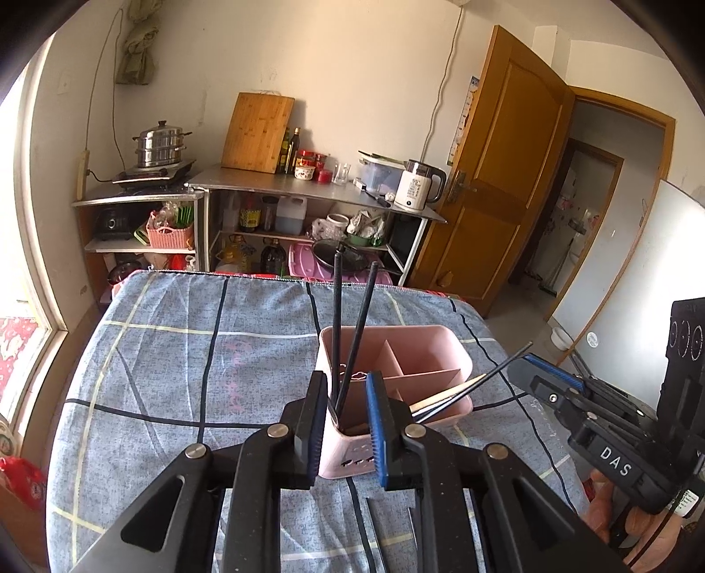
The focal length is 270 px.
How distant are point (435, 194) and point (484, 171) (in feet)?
1.204

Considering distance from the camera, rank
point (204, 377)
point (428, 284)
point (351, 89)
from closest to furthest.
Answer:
point (204, 377) → point (351, 89) → point (428, 284)

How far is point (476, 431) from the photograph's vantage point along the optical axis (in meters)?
0.338

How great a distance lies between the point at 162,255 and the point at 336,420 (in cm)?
147.3

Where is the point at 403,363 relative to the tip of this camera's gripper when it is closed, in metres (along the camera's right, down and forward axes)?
(0.061, 0.027, 0.164)

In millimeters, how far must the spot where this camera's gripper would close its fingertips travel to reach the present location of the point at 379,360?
153

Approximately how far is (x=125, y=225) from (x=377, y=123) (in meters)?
1.452

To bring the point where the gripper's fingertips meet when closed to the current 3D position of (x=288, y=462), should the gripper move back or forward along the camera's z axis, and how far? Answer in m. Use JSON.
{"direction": "back", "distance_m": 0.061}

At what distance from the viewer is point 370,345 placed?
0.269m

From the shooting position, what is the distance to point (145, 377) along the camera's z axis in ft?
0.899

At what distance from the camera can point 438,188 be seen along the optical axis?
115.9 centimetres

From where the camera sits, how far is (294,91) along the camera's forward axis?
107.5 centimetres

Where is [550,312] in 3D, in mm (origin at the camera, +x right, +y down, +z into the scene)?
(2190, 44, 2358)

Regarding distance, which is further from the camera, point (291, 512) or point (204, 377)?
point (204, 377)

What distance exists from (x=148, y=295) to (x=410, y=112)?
158.4cm

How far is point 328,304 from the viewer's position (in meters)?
0.493

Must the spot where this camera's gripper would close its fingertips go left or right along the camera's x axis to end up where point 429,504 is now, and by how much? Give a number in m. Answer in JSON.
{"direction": "right", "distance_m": 0.019}

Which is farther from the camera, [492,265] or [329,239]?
[492,265]

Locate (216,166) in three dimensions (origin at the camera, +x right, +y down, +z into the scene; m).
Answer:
(-0.719, -0.769, 1.190)

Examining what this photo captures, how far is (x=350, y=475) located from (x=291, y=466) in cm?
23.9

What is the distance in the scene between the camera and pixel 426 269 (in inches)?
61.28

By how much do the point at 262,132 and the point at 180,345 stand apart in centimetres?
126.9

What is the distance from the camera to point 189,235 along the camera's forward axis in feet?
3.319

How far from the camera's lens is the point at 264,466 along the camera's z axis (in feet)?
0.203

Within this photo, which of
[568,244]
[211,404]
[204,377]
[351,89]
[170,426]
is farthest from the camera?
[568,244]

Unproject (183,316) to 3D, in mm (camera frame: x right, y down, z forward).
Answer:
(-269, 13, 381)

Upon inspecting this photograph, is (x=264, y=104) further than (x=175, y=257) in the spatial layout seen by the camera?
No
